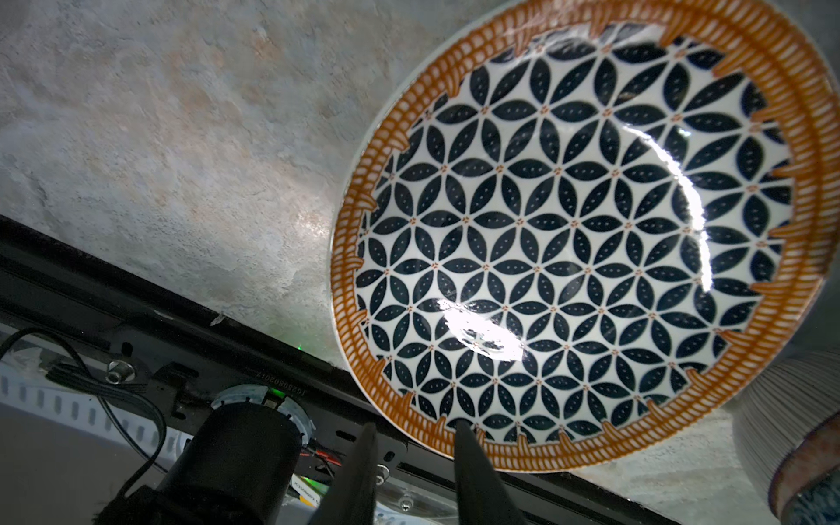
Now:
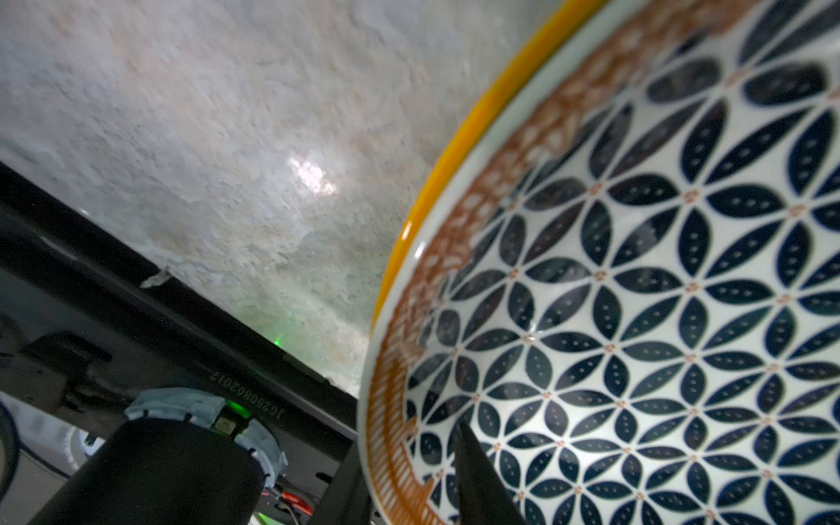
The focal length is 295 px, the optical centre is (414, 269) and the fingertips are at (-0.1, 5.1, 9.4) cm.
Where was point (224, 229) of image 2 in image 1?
[250, 281]
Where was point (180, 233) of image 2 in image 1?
[227, 290]
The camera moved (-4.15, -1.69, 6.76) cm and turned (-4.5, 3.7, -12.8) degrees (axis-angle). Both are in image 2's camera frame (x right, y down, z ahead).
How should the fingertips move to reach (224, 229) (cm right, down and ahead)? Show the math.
In image 1: (250, 281)
Lens distortion: small, but non-square pixels can throw off triangulation
Depth by eye: about 9.8 cm
Right of the camera = (x - centre x) * depth / focal length = (224 - 414) * 9.8 / 295 = -6.3 cm
Down from the camera = (y - centre y) * depth / focal length = (229 - 269) * 9.8 / 295 = -1.3 cm
From the fingertips = (right, down, depth) - fingertips = (-6.3, -1.3, 9.8) - (-0.1, 5.1, 9.4) = (-6.2, -6.4, 0.4) cm
Is that point where the fingertips would close? no
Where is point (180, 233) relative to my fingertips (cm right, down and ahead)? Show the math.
In image 1: (227, 290)
Lens distortion: small
Corrected for the turn = (227, 290) rotated by (4.5, -3.7, 12.8) degrees = (201, 221)
Parallax in x = 201 - 180 = 21 px
Pixels from centre = 201 - 414 = -213 px
Depth = (focal length * move right - pixels from centre * move ahead) / parallax = (295 * (-4.15) - (-213) * 6.76) / 21 = (-1224.25 - (-1439.88)) / 21 = 215.63 / 21 = 10.3 cm
Right of the camera = (x - centre x) * depth / focal length = (180 - 414) * 10.3 / 295 = -8.2 cm
Down from the camera = (y - centre y) * depth / focal length = (233 - 269) * 10.3 / 295 = -1.3 cm
From the fingertips = (right, down, depth) - fingertips = (-8.2, -1.3, 10.3) - (-0.1, 5.1, 9.4) = (-8.1, -6.4, 0.9) cm
Is that point where the fingertips would close? no
